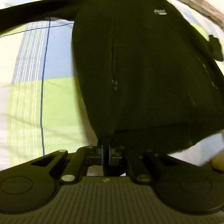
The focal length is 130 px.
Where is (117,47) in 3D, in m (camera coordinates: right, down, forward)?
(0.013, -0.143, 0.260)

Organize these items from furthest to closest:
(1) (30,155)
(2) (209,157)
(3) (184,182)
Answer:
(2) (209,157) → (1) (30,155) → (3) (184,182)

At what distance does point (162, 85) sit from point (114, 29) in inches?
6.91

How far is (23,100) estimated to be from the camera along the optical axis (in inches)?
8.27

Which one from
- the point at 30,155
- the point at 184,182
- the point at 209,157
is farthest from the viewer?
the point at 209,157

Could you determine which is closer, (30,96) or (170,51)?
(30,96)

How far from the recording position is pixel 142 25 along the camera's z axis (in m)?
0.286

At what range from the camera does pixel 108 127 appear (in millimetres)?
211

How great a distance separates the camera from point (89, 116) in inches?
8.60

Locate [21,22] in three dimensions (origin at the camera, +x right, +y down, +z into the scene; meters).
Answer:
(-0.268, -0.268, 0.241)

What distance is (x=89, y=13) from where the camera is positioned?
268mm

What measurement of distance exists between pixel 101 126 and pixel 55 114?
0.090 meters

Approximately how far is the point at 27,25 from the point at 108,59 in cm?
27.1

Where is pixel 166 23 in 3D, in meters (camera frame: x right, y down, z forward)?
(0.172, -0.277, 0.307)

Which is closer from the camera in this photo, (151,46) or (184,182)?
(184,182)

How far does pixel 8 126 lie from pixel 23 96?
0.068m

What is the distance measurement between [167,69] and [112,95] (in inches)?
6.05

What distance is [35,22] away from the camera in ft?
0.821

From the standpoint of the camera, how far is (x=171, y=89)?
0.855 ft

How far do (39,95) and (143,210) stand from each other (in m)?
0.246

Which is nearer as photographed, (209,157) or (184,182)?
(184,182)

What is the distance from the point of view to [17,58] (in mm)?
222

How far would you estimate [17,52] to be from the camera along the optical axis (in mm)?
224
